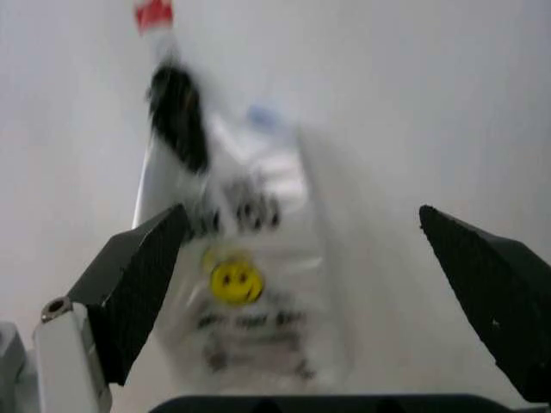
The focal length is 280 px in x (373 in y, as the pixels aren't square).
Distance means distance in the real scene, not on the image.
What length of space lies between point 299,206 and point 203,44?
0.730 feet

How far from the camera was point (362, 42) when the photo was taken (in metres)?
0.36

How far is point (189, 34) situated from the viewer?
0.40 metres

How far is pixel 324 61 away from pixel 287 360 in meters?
0.34

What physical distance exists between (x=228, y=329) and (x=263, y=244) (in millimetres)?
164

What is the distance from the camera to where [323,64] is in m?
0.38

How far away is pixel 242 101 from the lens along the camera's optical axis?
41.0 centimetres

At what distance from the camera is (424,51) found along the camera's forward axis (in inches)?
13.85

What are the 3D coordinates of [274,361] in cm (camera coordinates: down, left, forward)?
(19.0, -0.2, 46.7)

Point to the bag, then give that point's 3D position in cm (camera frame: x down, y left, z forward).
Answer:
[250, 293], at (10.0, 3.6, 44.7)

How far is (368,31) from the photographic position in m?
0.36

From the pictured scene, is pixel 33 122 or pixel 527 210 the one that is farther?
pixel 33 122

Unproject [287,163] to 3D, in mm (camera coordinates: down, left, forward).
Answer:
(-45, -19, 362)

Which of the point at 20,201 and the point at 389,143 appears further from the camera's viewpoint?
the point at 20,201

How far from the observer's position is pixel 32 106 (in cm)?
47.5

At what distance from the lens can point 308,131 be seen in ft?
1.32

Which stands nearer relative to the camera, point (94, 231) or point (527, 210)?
point (527, 210)

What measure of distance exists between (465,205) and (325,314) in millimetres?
230
